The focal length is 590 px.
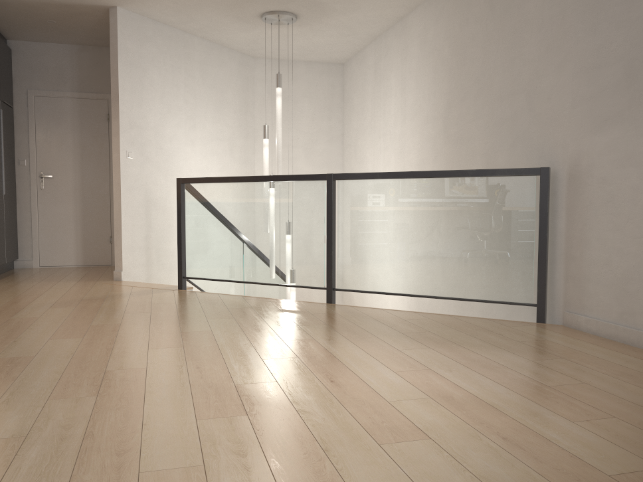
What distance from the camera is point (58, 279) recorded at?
6.03m

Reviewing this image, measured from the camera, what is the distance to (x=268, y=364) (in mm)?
2787

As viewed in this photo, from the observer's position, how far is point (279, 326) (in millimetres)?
3688

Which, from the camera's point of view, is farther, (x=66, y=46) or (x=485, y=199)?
(x=66, y=46)

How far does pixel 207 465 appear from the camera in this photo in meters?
1.70

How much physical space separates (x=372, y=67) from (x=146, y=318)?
435 cm

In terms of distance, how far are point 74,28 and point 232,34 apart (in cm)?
171

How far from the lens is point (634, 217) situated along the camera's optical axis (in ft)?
10.3

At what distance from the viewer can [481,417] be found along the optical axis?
6.84 feet

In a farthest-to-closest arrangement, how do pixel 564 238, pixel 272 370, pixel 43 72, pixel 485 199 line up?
pixel 43 72, pixel 485 199, pixel 564 238, pixel 272 370

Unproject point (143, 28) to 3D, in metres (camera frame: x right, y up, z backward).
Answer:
(-1.83, 2.19, -6.09)

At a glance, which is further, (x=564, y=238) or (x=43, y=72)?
(x=43, y=72)

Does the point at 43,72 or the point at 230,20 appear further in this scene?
the point at 43,72

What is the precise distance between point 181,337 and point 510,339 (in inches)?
73.6

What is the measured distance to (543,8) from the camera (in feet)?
12.8

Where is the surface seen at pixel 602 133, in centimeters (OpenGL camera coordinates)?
(162, 62, -337)

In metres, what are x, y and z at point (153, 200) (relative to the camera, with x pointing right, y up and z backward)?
(-1.79, 0.43, -6.28)

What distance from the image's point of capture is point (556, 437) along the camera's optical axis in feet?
6.24

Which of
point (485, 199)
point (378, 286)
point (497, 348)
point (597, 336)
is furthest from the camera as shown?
point (378, 286)

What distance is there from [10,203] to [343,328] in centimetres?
498

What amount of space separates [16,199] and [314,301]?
394 centimetres

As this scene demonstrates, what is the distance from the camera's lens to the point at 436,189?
13.5 feet

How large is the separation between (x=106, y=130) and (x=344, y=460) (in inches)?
257
